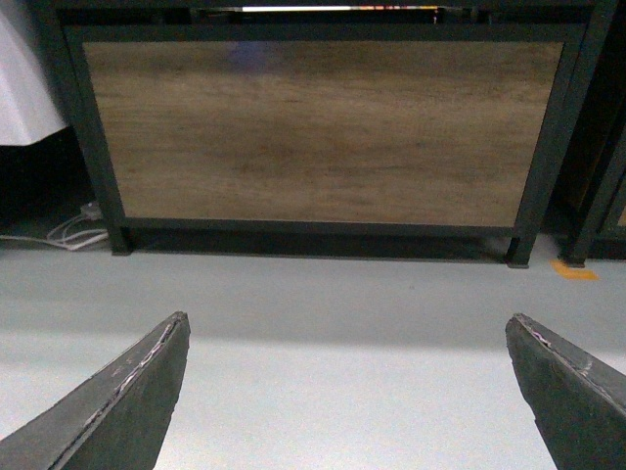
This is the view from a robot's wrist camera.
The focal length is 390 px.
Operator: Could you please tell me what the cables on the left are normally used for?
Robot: Carrying power or data
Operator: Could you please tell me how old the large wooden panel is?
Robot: Can't tell from the photo
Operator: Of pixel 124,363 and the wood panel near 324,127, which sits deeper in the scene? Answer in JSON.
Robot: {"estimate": "wood panel near 324,127"}
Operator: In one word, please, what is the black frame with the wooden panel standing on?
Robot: Floor
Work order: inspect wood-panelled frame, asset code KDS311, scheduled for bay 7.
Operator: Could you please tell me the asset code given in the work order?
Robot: The asset code is KDS311.
